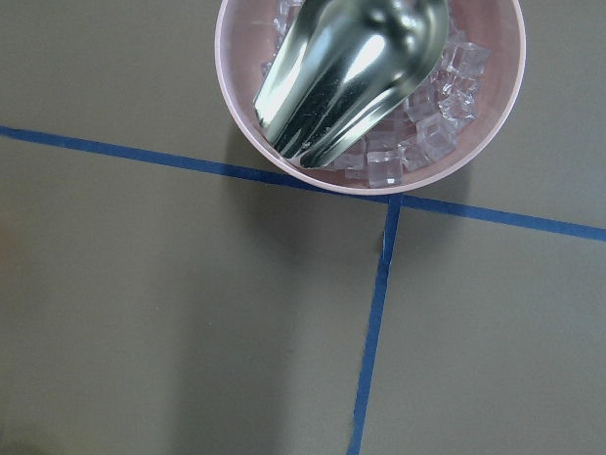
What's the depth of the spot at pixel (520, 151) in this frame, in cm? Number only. 37.4
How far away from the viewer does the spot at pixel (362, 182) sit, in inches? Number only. 13.1
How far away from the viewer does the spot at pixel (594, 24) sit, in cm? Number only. 38.1
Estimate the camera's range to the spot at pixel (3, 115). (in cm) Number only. 39.7
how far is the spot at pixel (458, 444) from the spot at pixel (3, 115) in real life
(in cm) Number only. 47.2
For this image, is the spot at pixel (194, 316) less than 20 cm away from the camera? No.
